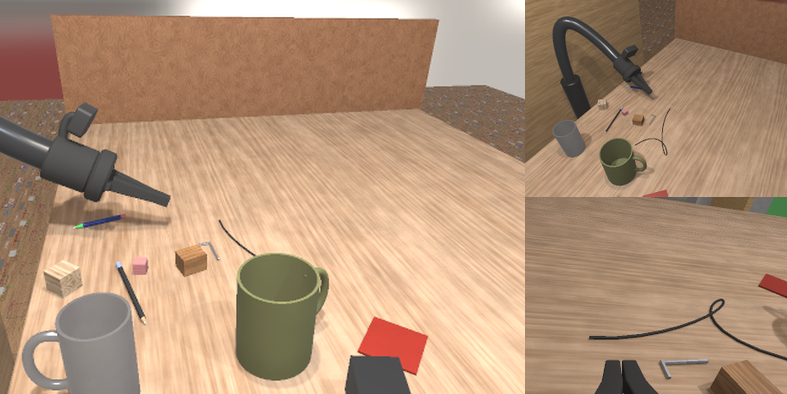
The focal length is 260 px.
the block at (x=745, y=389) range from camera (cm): 21.6
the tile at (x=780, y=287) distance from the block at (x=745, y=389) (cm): 31.0
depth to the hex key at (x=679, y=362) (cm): 25.5
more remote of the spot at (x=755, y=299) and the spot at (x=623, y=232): spot at (x=623, y=232)
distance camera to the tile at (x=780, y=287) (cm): 48.1
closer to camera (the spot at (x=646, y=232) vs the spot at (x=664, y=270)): spot at (x=664, y=270)
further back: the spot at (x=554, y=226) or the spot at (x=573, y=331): spot at (x=554, y=226)
